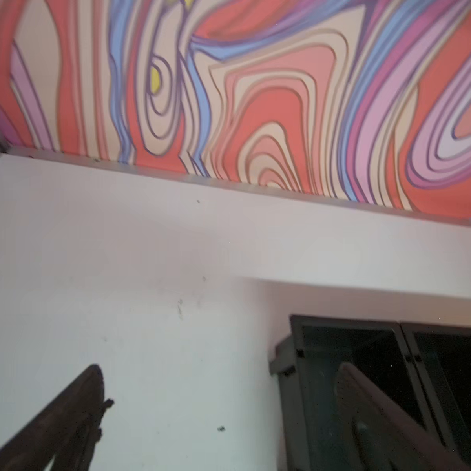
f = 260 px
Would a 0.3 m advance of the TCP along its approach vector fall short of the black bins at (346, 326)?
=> No.
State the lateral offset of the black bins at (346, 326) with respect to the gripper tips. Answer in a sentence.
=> To line the gripper up with the black bins at (346, 326), it needs to move 136 mm to the right.
